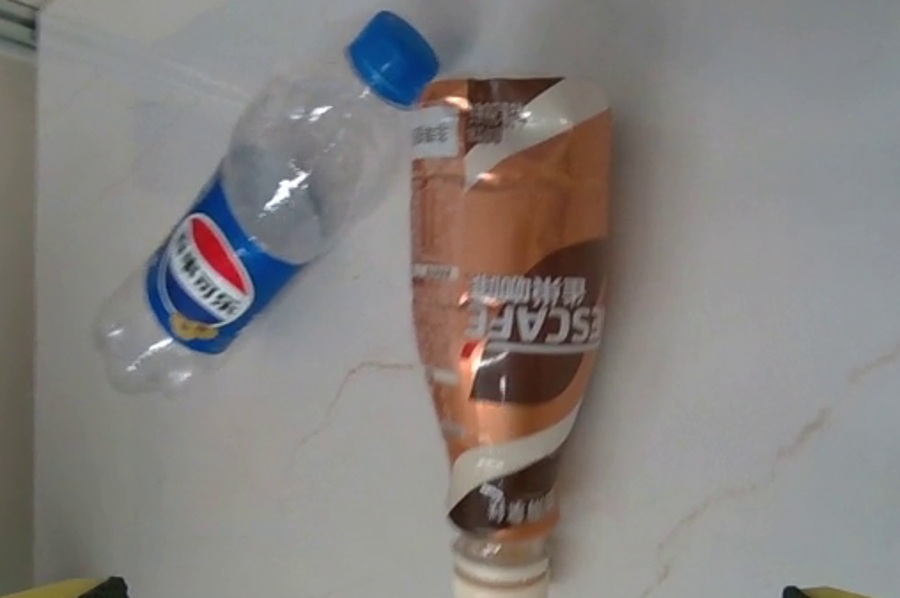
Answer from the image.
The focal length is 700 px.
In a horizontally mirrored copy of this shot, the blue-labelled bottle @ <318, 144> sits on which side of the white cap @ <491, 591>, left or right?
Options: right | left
right
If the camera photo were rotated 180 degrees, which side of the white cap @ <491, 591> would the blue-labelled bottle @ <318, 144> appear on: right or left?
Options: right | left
right
